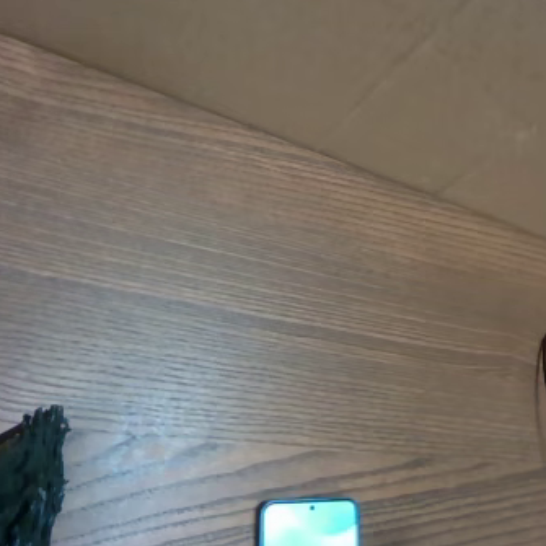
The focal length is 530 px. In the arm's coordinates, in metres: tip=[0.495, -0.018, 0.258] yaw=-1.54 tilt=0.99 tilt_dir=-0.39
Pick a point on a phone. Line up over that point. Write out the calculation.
Phone: pixel (305, 525)
Spot straight below the gripper: (73, 475)
Error right in the image ≈ 0.148 m
Error up in the image ≈ -0.028 m
Image right, in the arm's axes = (cos(yaw), sin(yaw)) = (cos(-1.54), sin(-1.54)) = (0.031, -1.000)
Image up, in the arm's axes = (-sin(yaw), cos(yaw)) = (1.000, 0.031)
Move = error right × image right + error up × image up = 0.148 × (0.031, -1.000) + (-0.028) × (1.000, 0.031) = (-0.023, -0.149) m
Goal = tip + move = (0.495, -0.018) + (-0.023, -0.149) = (0.472, -0.167) m
Distance to move = √((-0.023)² + (-0.149)²) = 0.151 m
Already lined up (within 0.02 m)? 0.151 ≥ 0.02, so no
